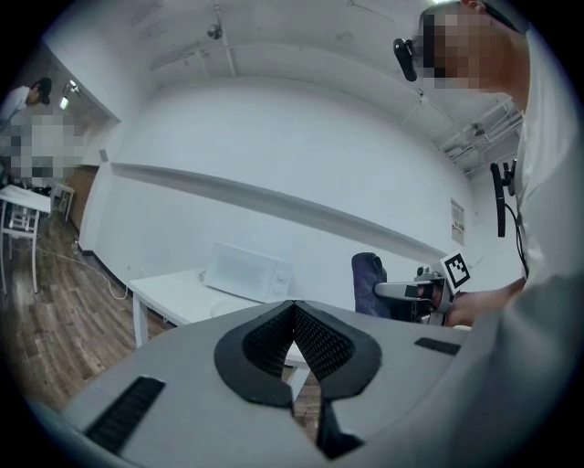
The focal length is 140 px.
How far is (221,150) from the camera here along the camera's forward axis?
104.9 cm

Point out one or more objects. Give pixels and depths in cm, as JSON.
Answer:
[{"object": "cloth", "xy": [367, 280], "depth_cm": 23.3}, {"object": "microwave", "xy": [246, 272], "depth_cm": 69.9}]

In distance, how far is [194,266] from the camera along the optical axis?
1.08m

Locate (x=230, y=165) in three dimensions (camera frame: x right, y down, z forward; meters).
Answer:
(-0.523, -0.567, 1.035)

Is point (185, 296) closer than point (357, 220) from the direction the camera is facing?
Yes

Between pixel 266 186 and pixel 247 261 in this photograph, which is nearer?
pixel 247 261

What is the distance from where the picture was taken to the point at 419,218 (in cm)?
109.7

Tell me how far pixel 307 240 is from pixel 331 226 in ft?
0.85

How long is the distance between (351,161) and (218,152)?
120.5 cm

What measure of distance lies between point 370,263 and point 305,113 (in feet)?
5.17

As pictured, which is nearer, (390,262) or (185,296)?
(185,296)

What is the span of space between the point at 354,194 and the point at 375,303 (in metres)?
1.03

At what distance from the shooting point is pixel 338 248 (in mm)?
1179

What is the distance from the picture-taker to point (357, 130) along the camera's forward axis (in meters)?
1.17

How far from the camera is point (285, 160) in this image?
106.7 cm

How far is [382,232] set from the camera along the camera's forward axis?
120.1cm

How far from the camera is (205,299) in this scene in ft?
1.79

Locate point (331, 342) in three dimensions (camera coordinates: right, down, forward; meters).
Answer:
(0.020, 0.057, 0.059)
